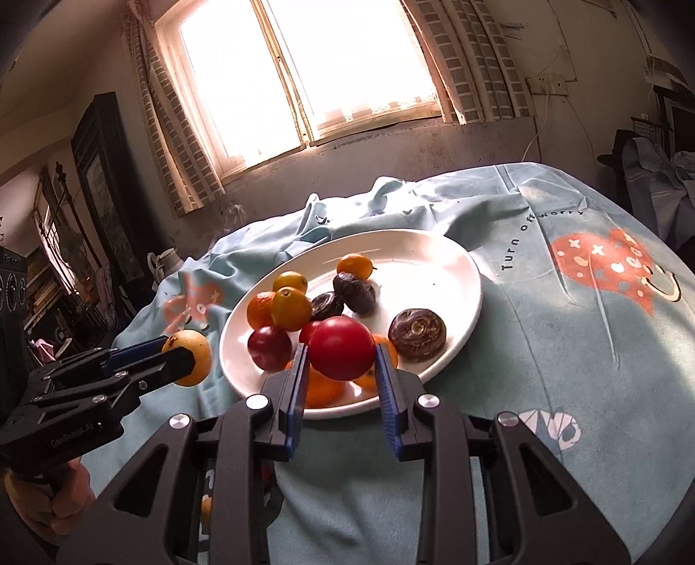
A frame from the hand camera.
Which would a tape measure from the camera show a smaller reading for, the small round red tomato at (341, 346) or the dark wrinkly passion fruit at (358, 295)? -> the small round red tomato
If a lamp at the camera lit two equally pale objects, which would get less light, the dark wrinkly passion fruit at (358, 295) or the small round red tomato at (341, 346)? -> the dark wrinkly passion fruit
